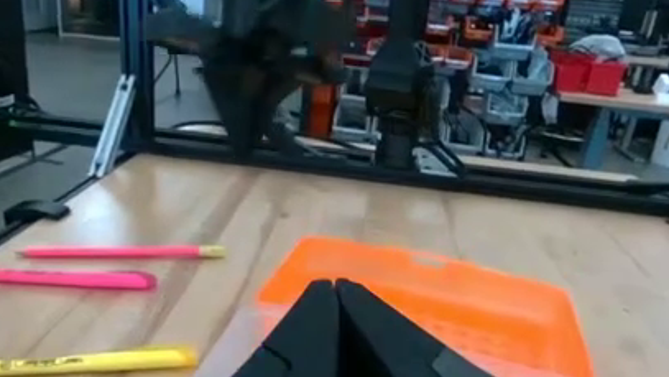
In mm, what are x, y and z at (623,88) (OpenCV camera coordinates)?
(1216, -422, 2391)

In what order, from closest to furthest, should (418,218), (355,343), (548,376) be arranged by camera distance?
(355,343) → (548,376) → (418,218)

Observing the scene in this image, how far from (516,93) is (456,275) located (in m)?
1.863

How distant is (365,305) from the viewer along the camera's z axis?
0.091 meters

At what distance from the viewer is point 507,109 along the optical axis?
2.203m

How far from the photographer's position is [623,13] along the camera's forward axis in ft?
13.471

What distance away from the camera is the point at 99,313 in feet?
1.226

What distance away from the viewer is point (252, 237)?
1.706 feet

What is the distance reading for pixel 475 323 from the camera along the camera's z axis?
409 millimetres

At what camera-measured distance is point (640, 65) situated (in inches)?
100.81

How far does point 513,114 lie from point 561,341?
192.9 cm

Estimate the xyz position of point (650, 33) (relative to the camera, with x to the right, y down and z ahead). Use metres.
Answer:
(2.171, -1.067, 3.938)

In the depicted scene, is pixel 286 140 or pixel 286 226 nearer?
pixel 286 226

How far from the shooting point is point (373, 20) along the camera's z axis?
8.252ft

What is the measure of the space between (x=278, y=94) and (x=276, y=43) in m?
0.042

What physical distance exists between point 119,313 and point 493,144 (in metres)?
2.104

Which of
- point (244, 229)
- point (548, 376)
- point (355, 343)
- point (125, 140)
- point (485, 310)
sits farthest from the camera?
point (125, 140)

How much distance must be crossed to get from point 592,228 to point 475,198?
13.3 cm

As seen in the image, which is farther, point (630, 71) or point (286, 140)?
point (630, 71)

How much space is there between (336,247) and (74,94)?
135.36 inches

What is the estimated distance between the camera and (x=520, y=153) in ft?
7.573

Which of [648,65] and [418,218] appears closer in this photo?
[418,218]

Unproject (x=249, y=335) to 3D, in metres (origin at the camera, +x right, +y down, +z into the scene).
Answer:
(-0.061, 0.104, 0.370)
